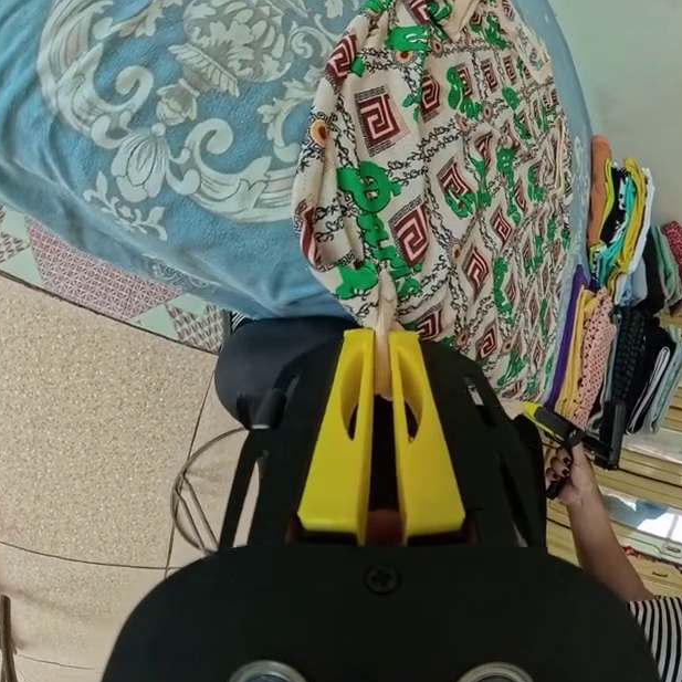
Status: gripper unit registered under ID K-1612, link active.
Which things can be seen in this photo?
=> A patterned garment, a blue blanket with pale ornate designs, a pink and green patterned sheet, stacks of folded fabric, a cable, a speckled floor, a person's hand and arm, and black and yellow grippers.
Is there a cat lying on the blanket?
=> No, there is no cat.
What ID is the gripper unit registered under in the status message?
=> K-1612
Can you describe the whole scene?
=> A black gripper with yellow jaws is pinching the edge of a cream garment printed with green lettering and dark red square spirals. The garment lies on a blue blanket with pale scroll and flower designs, above a speckled floor. On the right are stacks of folded fabrics and a person's hand holding another black and yellow device.
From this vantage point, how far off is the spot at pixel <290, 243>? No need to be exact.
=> roughly 180mm
